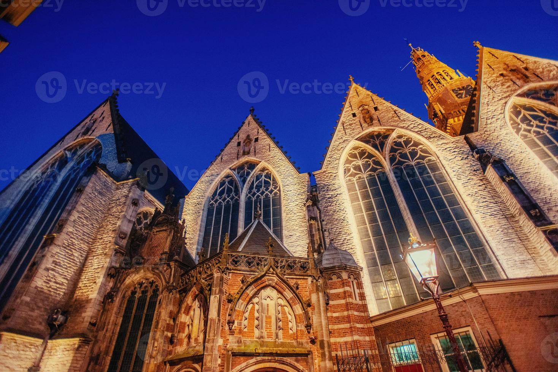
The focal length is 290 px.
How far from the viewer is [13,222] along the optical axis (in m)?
15.6

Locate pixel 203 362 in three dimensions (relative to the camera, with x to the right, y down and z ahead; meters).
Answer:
(-1.87, 4.39, 7.09)

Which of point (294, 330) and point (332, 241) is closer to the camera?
point (294, 330)

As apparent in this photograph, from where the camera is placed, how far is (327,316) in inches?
328

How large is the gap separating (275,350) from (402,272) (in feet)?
19.7

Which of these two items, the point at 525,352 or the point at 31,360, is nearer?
the point at 525,352

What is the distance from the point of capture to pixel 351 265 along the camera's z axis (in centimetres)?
995

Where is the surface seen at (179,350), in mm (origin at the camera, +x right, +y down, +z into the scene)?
(-3005, 4994, 8633)

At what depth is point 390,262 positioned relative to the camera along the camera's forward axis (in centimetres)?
1138

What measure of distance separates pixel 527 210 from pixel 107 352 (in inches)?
605

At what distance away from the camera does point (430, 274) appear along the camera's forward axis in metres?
4.71

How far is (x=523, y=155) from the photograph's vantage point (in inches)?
476

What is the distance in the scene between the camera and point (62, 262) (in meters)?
11.7

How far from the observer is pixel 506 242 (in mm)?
10258

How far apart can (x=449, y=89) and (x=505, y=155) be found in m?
23.5

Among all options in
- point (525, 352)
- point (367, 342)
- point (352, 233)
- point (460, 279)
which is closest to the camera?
point (525, 352)

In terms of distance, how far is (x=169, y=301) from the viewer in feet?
31.9

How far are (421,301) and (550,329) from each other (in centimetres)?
274

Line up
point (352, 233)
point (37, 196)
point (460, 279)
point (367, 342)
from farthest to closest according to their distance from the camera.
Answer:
point (37, 196)
point (352, 233)
point (460, 279)
point (367, 342)

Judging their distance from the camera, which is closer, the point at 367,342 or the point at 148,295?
the point at 367,342

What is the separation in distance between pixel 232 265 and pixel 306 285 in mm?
2400

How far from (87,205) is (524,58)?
23230 mm

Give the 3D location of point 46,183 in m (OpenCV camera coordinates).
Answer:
(-14.66, -0.16, 17.98)
